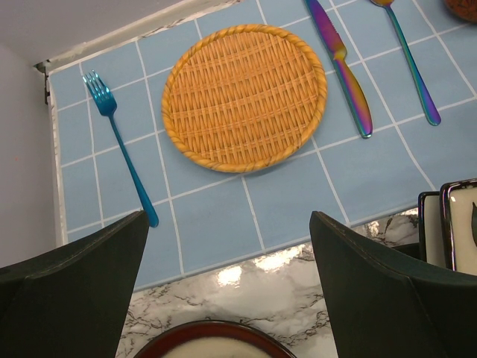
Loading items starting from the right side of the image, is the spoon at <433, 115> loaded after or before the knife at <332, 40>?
before
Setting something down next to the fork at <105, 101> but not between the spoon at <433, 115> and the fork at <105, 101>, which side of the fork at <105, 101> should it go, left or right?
left
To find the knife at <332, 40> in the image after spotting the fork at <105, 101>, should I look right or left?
right
